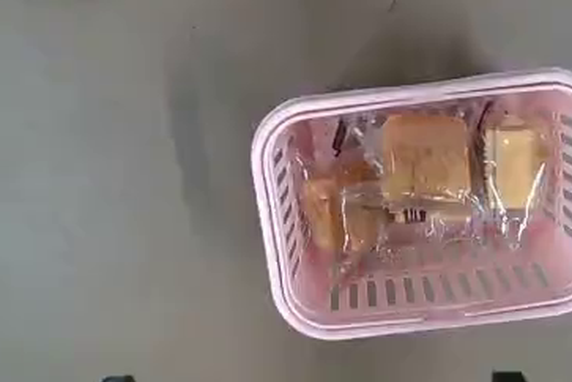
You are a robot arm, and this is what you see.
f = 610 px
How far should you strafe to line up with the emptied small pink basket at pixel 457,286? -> Right 9.8 centimeters
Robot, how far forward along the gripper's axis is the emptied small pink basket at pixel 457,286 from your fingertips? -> Around 37.1 centimeters
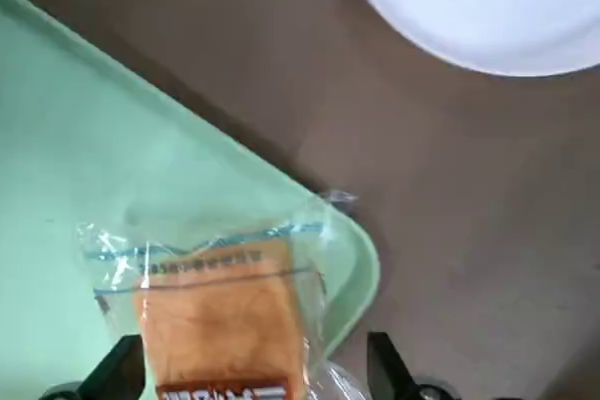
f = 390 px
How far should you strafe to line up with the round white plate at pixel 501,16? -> Right 11.3 centimeters
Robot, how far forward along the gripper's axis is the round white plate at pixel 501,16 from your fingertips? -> Around 4.3 centimeters
